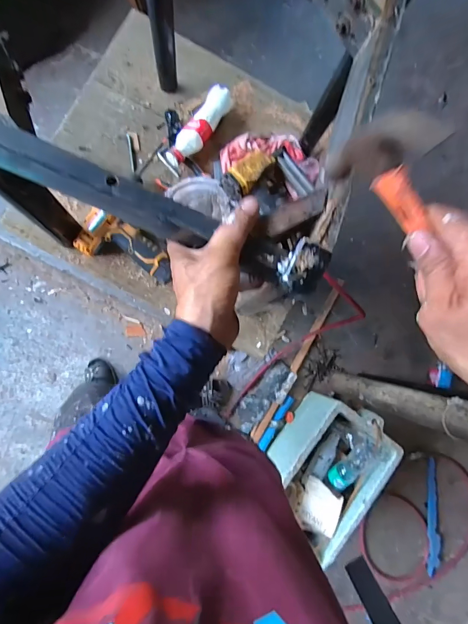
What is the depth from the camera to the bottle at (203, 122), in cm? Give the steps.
Opposite edges: (228, 88), (170, 167)
Actual size parallel to the image plane ≈ 20.6 cm
Size in the image = √((228 - 170)² + (167 - 88)²) = 98 px
Focal length ≈ 360 px
Distance = focal length × actual size / size in the image = 360 × 20.6 / 98 = 75.7 cm
